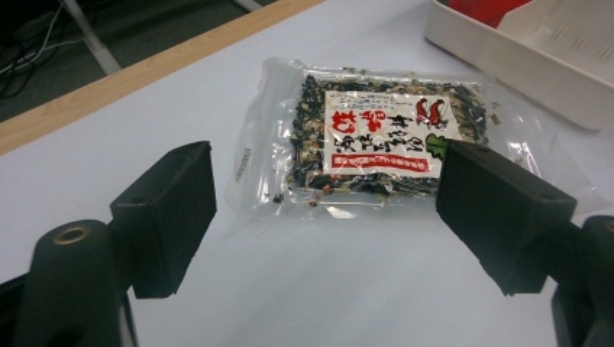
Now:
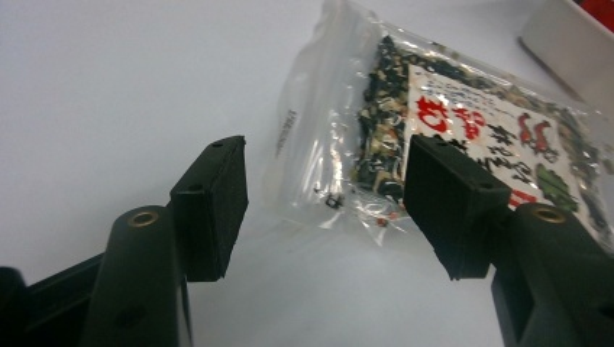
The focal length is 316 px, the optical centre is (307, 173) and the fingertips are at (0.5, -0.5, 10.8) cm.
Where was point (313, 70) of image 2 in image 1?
[258, 117]
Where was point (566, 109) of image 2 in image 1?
[460, 84]
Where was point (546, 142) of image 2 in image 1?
[439, 115]
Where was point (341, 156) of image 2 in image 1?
[280, 169]
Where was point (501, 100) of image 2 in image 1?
[401, 94]
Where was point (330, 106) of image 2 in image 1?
[271, 138]
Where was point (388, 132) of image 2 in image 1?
[312, 144]
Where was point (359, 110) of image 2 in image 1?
[290, 135]
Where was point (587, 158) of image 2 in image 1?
[475, 118]
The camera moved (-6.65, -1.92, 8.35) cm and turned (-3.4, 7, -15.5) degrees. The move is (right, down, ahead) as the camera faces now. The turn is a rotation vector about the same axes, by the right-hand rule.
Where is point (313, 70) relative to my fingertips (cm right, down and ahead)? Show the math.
Match in image 1: (258, 117)
Lens distortion: small
Corrected for the turn = (258, 117) rotated by (3.4, -7, 15.5) degrees = (237, 79)
Disparity in x = 237 - 313 = -76 px
Pixels from centre = 237 - 307 = -70 px
Depth = (focal length × move right - pixels from centre × move ahead) / disparity = (316 × (-6.65) - (-70) × 8.35) / (-76) = (-2101.4 - (-584.5)) / (-76) = -1516.9 / (-76) = 20.0 cm
Right of the camera = (x - centre x) × depth / focal length = (313 - 307) × 20.0 / 316 = 0.4 cm
Down from the camera = (y - centre y) × depth / focal length = (70 - 173) × 20.0 / 316 = -6.5 cm
From the fingertips = (right, down, depth) - fingertips = (0.4, -6.5, 20.0) - (0.5, -0.5, 10.8) = (-0.1, -6.0, 9.2) cm
Between the fingers? no
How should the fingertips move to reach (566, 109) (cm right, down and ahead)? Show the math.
Match in image 1: (460, 84)
Lens distortion: small
Corrected for the turn = (460, 84) rotated by (3.4, -7, 15.5) degrees = (437, 107)
Disparity in x = 437 - 566 = -129 px
Pixels from centre = 437 - 307 = 130 px
Depth = (focal length × move right - pixels from centre × move ahead) / disparity = (316 × (-6.65) - 130 × 8.35) / (-129) = (-2101.4 - 1085.5) / (-129) = -3186.9 / (-129) = 24.7 cm
Right of the camera ≈ 20.6 cm
Down from the camera ≈ -5.1 cm
From the fingertips = (right, down, depth) - fingertips = (20.6, -5.1, 24.7) - (0.5, -0.5, 10.8) = (20.1, -4.6, 13.9) cm
Between the fingers? no
